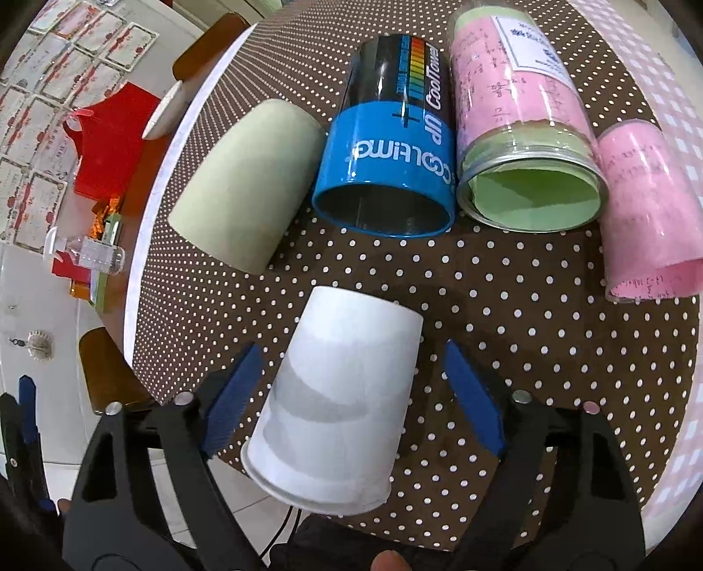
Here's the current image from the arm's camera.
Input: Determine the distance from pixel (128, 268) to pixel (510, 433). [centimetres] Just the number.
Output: 59.3
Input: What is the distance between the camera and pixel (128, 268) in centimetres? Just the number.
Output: 39.6
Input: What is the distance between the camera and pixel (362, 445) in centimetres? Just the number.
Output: 8.8
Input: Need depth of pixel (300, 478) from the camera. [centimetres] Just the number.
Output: 7.8
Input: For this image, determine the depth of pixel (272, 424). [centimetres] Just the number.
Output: 9.3
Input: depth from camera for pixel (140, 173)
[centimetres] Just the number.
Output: 53.2
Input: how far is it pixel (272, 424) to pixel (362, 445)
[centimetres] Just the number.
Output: 3.7
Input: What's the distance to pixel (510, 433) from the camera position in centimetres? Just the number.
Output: 5.7
